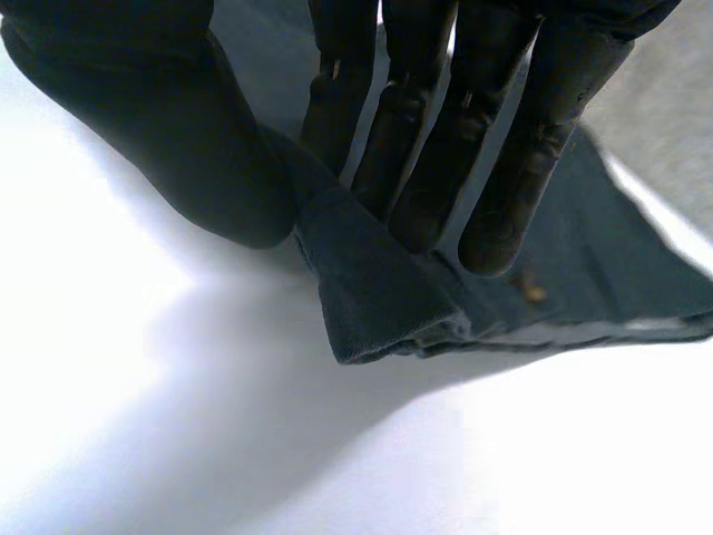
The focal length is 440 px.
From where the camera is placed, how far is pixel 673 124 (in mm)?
549

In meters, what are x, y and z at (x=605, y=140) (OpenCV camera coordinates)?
(0.353, -0.171, 0.607)

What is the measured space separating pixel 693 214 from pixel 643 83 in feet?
0.594

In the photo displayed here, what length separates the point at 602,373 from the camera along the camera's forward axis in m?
0.350

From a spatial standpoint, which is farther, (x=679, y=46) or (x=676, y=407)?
(x=679, y=46)

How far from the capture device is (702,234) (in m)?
0.549

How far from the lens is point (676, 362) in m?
0.390

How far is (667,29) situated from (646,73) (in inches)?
1.95

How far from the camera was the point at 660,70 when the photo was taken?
0.547m

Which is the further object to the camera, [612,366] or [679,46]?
[679,46]

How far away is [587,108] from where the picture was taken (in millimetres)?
615

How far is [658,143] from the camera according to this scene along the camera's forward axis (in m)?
0.564

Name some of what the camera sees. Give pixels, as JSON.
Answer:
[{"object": "shorts", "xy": [379, 294]}]

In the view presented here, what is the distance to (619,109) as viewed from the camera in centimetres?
58.8

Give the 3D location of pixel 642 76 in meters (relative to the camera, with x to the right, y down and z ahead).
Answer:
(0.374, -0.242, 0.562)

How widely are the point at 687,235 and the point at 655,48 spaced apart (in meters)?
0.238

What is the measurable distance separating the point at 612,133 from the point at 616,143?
15 millimetres
